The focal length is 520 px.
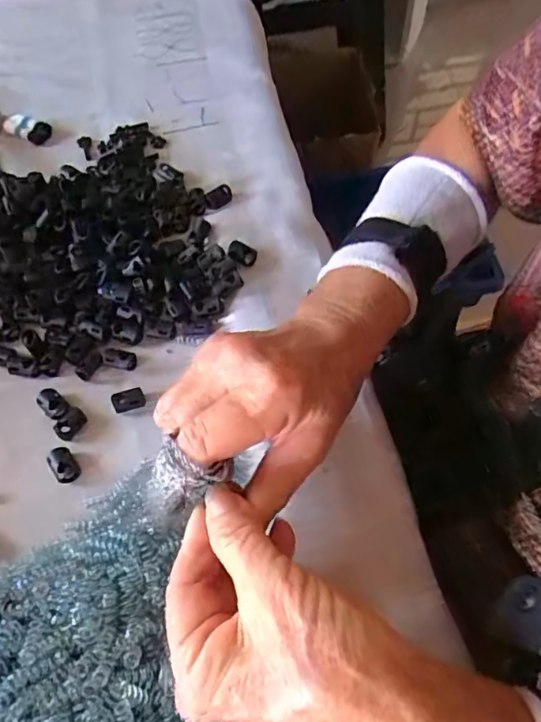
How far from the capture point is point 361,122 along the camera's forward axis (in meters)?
1.155

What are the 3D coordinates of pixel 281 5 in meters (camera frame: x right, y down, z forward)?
(0.014, -0.494, 0.738)

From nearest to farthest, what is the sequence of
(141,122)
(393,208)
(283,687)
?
(283,687) → (393,208) → (141,122)

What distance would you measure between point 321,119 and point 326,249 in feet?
2.623

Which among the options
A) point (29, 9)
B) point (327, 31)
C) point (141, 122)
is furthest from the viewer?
point (327, 31)

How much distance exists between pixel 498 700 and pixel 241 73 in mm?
486

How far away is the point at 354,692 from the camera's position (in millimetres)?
166

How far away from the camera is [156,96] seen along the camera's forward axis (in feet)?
1.520

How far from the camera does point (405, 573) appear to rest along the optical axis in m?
0.275

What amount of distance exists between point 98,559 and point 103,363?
0.126 m

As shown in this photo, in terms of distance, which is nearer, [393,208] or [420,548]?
[420,548]

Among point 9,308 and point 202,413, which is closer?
point 202,413

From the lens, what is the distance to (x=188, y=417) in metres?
0.231

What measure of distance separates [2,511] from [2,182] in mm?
247

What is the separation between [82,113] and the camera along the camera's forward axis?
46.4 centimetres

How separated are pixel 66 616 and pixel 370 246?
0.245 meters

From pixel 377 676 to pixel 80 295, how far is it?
0.291 meters

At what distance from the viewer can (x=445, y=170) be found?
313mm

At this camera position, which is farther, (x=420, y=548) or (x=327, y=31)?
(x=327, y=31)

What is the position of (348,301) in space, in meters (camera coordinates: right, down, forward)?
(0.041, -0.032, 0.282)

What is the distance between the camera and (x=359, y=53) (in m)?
0.976

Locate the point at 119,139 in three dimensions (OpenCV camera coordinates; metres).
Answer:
(-0.124, -0.181, 0.425)

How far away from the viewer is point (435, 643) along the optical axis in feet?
0.825
